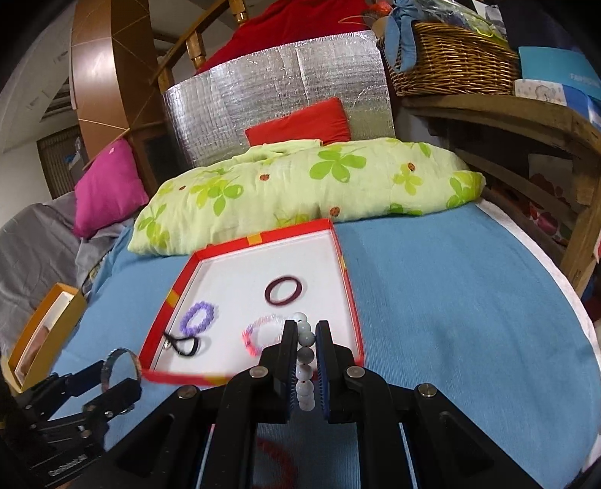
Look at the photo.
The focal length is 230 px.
From where the picture was taken, the point at (236, 212) is about 43.4 centimetres away.
The distance from the point at (332, 244) to the point at (184, 449) is 35.0 centimetres.
From the lens, the point at (392, 128) is about 83.1 centimetres away.
Along the camera's viewing axis, the point at (405, 381) is 16.8 centimetres out.
